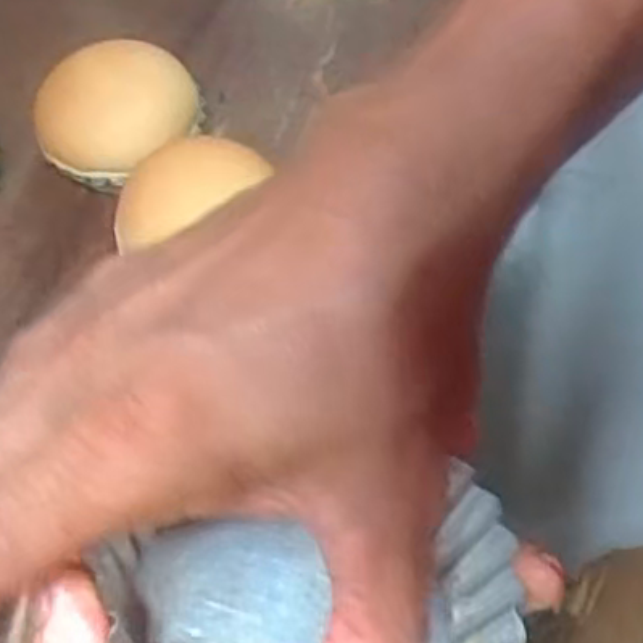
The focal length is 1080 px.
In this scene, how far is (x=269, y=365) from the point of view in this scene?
215mm

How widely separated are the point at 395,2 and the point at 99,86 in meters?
0.21

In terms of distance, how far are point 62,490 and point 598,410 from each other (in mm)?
1170

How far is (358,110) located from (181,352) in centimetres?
7.4

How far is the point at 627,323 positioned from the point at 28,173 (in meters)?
0.90

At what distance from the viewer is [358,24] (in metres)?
0.71

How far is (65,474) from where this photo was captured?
20.5 centimetres

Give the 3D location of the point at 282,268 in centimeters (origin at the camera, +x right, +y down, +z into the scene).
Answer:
(-0.8, -1.1, 22.4)

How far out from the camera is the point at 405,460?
0.22 meters

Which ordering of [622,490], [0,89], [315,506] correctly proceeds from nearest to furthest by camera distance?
[315,506]
[0,89]
[622,490]

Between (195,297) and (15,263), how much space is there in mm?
430

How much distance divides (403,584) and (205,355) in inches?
2.59

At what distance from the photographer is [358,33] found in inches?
27.98

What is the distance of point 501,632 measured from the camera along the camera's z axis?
250mm

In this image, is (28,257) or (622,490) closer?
(28,257)

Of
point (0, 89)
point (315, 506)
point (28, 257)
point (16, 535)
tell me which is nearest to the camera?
point (16, 535)

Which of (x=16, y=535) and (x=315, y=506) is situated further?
(x=315, y=506)

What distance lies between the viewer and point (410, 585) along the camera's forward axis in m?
0.23

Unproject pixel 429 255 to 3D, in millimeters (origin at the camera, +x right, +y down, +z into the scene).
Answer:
(23, -14, 228)

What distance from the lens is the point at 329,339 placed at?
219 millimetres

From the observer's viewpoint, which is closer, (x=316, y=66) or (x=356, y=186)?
(x=356, y=186)

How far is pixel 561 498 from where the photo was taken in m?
1.26

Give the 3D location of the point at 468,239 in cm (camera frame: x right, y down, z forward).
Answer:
(3.1, -1.8, 23.2)
